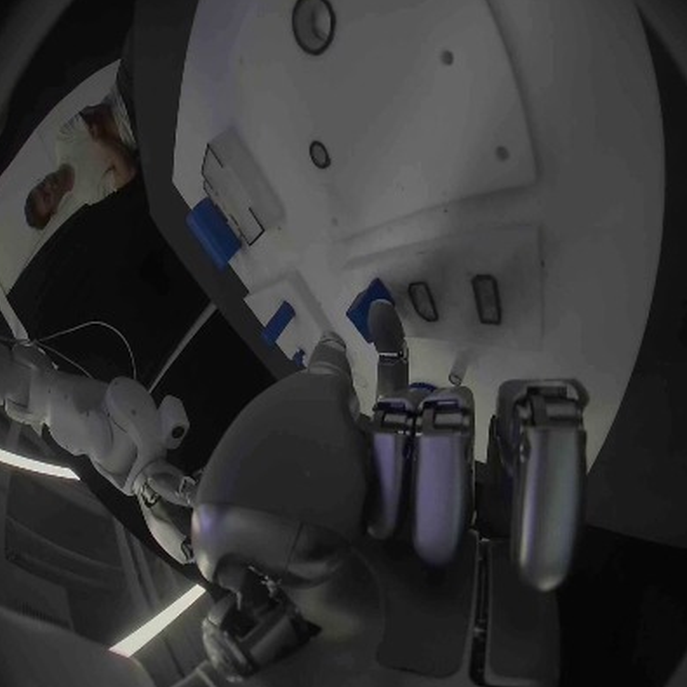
distance camera to the spot at (197, 293) ... 126.4 centimetres
distance camera to the spot at (472, 291) ... 10.6 centimetres
distance camera to the spot at (228, 138) ... 14.0 centimetres
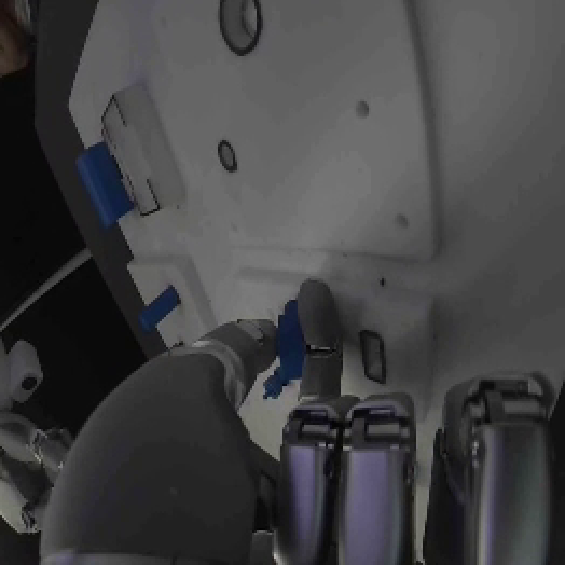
distance camera to the spot at (497, 229) ... 8.2 centimetres
distance camera to the spot at (311, 186) ... 11.6 centimetres
distance camera to the spot at (311, 106) ... 10.0 centimetres
